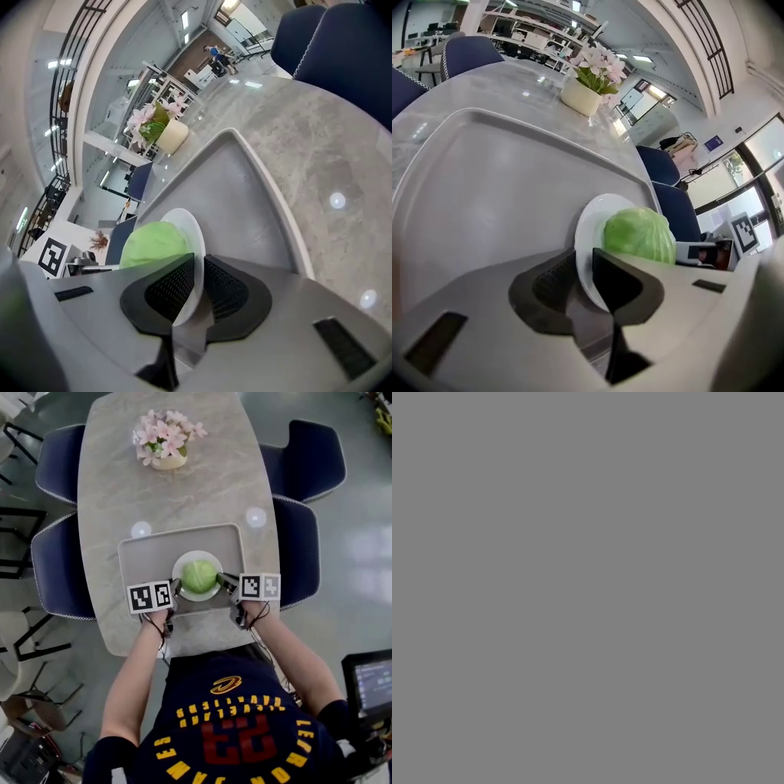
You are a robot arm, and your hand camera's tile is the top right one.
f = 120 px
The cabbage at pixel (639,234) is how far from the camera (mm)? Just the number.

110

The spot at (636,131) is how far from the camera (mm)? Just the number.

3294

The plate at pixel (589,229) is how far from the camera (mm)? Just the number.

123

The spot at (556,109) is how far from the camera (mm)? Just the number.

249

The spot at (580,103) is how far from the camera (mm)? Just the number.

287

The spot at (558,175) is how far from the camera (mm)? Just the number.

152

